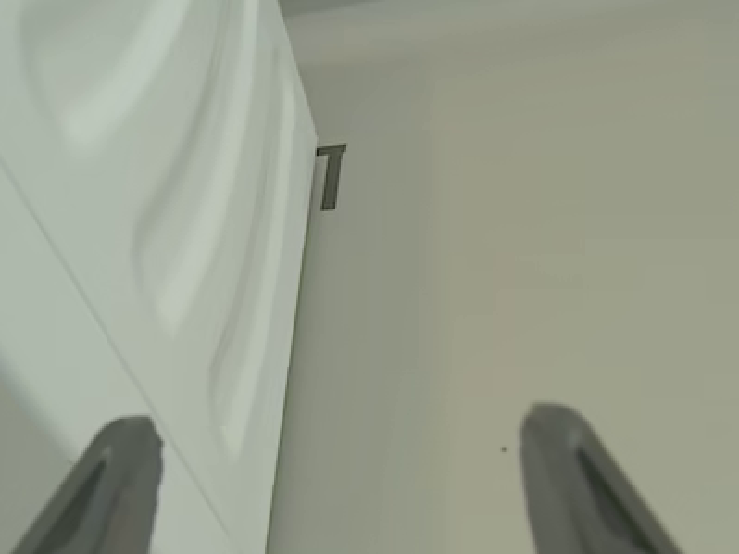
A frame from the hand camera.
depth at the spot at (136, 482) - 9.7 cm
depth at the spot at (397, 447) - 54.0 cm
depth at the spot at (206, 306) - 43.3 cm
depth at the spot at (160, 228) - 38.9 cm
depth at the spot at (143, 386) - 35.5 cm
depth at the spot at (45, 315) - 29.3 cm
